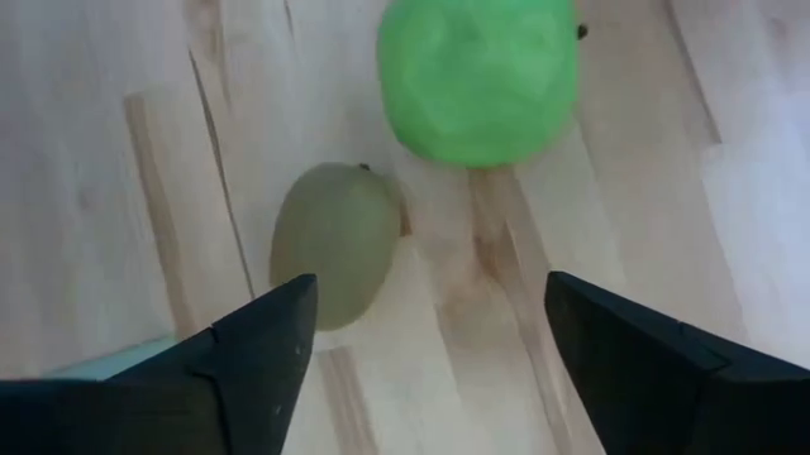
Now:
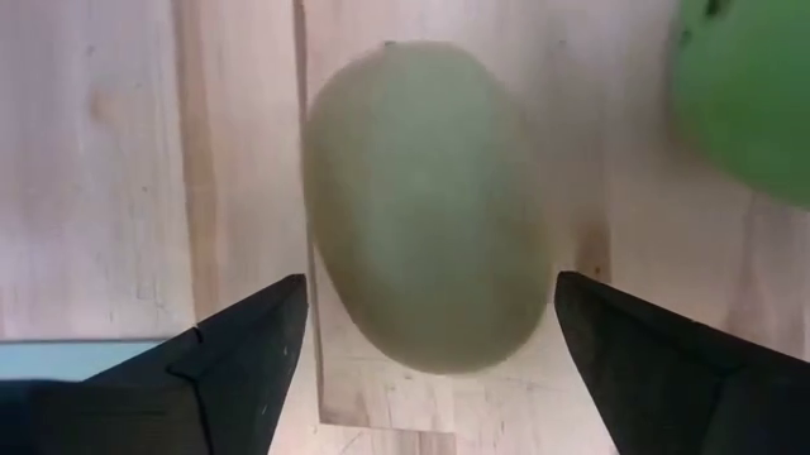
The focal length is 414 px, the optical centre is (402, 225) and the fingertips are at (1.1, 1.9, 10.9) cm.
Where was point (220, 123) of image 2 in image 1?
[176, 205]
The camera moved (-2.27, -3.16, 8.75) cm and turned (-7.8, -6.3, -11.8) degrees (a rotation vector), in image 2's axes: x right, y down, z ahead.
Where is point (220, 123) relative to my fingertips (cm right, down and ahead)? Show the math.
Match in image 1: (176, 205)
Lens distortion: small, but there's too little parallax to triangulate reliably
Depth by eye ~ 13.5 cm
Right of the camera = (x - centre x) * depth / focal length = (220 - 402) * 13.5 / 414 = -5.9 cm
Down from the camera = (y - centre y) * depth / focal length = (123 - 225) * 13.5 / 414 = -3.3 cm
Offset = (right, down, depth) - fingertips = (-5.9, -3.3, 13.5) - (1.1, 1.9, 10.9) = (-7.0, -5.2, 2.6) cm
Between the fingers? no
